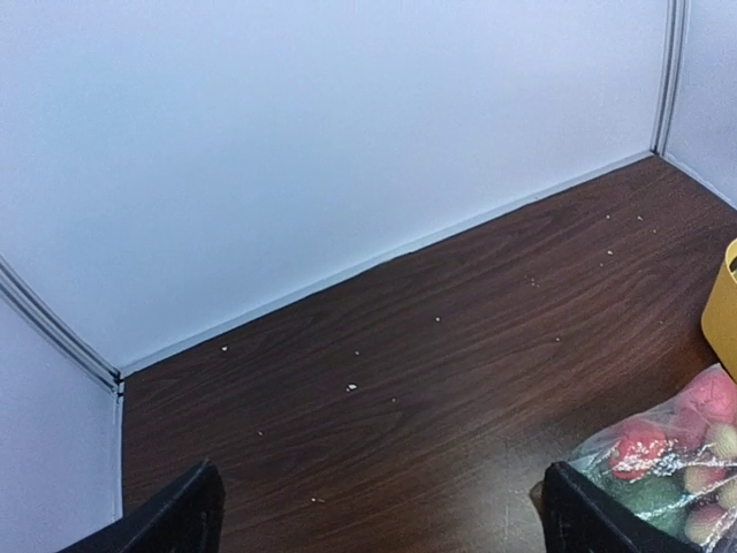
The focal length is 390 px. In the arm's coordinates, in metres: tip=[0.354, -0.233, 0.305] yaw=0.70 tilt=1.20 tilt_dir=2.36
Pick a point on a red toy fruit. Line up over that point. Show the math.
Red toy fruit: at (640, 446)
Going straight down, the gripper lands: below the picture
Error right in the picture ~ 0.171 m
Error up in the picture ~ 0.056 m
Picture right, in the arm's axes = (cos(yaw), sin(yaw)) = (cos(0.70), sin(0.70)) = (0.765, 0.644)
Picture up, in the arm's axes = (-sin(yaw), cos(yaw)) = (-0.644, 0.765)
Move = error right * picture right + error up * picture up = 0.171 * (0.765, 0.644) + 0.056 * (-0.644, 0.765) = (0.095, 0.153) m
New position = tip + move = (0.354, -0.233) + (0.095, 0.153) = (0.449, -0.080) m
Distance to move = sqrt(0.095**2 + 0.153**2) = 0.180 m
Already lined up (within 0.02 m)? 0.180 >= 0.02, so no
